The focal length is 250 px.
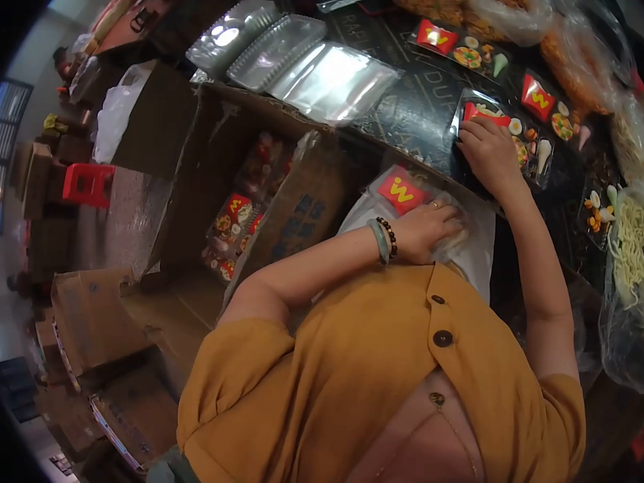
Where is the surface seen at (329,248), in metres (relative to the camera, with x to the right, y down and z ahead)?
(0.010, 0.010, 0.322)

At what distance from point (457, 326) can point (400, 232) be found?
15.8 cm

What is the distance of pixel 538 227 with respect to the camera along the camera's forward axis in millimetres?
241

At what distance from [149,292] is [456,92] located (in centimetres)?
86.7

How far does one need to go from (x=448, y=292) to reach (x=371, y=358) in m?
0.185

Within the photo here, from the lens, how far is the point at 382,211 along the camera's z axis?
0.436 m

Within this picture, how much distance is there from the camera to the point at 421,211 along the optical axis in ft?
1.201

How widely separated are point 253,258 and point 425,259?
0.278m

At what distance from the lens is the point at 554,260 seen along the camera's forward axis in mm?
230

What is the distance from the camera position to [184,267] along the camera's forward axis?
2.437 feet

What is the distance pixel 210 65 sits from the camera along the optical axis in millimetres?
388

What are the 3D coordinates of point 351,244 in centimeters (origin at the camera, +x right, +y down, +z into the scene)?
(3.8, 0.4, 32.4)

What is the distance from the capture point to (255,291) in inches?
12.02

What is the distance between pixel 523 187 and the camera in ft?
0.803

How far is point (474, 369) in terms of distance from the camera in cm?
16.8

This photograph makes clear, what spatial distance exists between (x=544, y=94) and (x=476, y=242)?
0.335 metres

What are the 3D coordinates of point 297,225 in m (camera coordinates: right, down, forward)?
(-0.047, -0.030, 0.476)

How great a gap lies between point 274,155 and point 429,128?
1.719 feet
